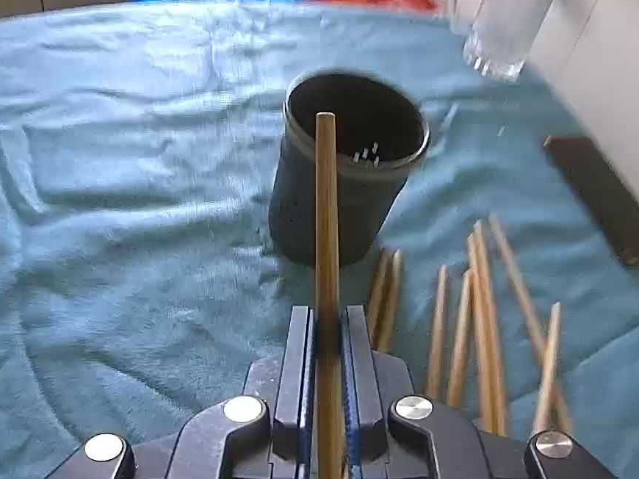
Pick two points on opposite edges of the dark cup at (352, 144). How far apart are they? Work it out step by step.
Actual size ≈ 10.2 cm
Opposite edges: (339, 240), (363, 75)
Size in pixels = √((363 − 339)² + (240 − 75)²) = 167 px
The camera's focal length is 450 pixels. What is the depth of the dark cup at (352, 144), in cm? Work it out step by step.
Depth = focal length × actual size / size in pixels = 450 × 10.2 / 167 = 27.5 cm
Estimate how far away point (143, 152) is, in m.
0.333
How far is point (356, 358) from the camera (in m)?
0.094
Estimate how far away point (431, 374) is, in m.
0.257
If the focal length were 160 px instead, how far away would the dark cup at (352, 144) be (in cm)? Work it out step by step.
Depth = focal length × actual size / size in pixels = 160 × 10.2 / 167 = 9.8 cm
